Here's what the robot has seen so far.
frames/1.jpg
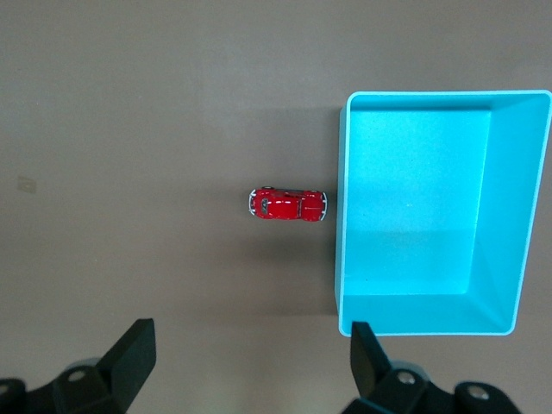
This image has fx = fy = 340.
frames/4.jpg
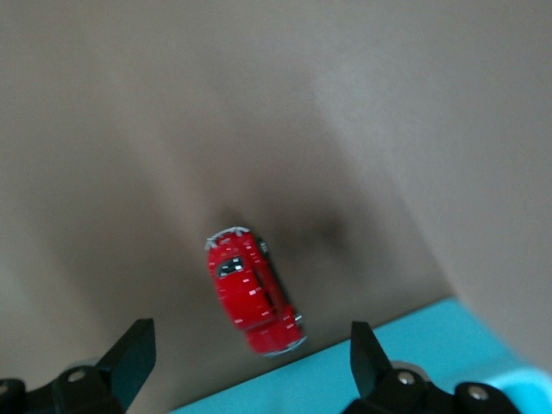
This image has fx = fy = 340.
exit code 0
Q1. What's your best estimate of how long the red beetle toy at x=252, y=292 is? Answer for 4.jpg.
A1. 10.8 cm

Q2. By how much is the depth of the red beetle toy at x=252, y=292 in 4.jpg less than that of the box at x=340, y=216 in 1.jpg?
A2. 22.7 cm

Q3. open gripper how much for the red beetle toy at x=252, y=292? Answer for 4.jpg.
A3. 4.9 cm

